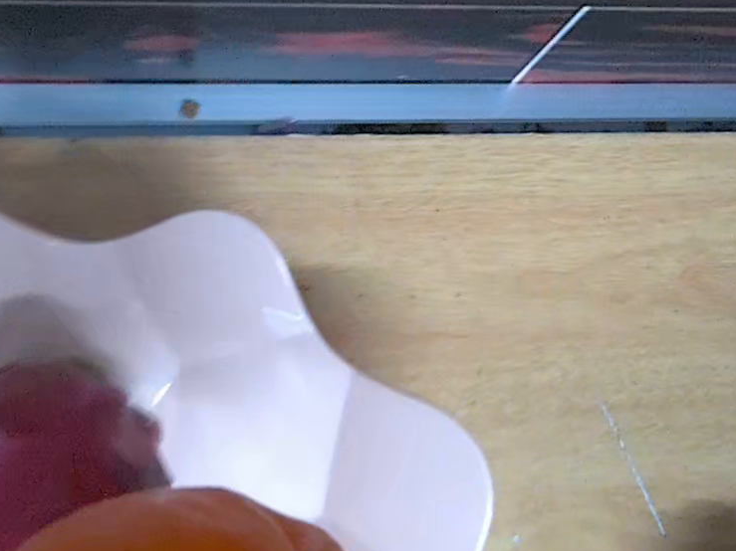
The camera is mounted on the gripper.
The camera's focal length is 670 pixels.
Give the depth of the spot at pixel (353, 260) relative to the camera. 11.6 in
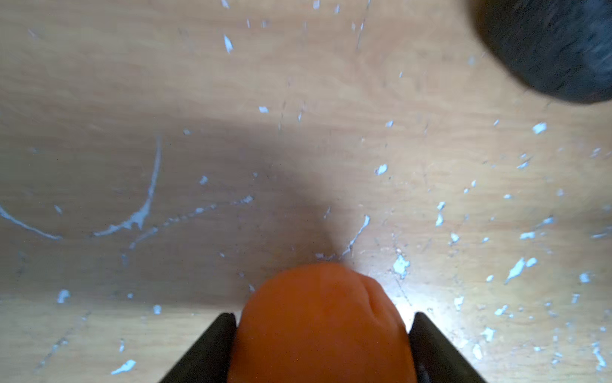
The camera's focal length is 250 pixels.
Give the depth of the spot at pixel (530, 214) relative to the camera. 5.8 in
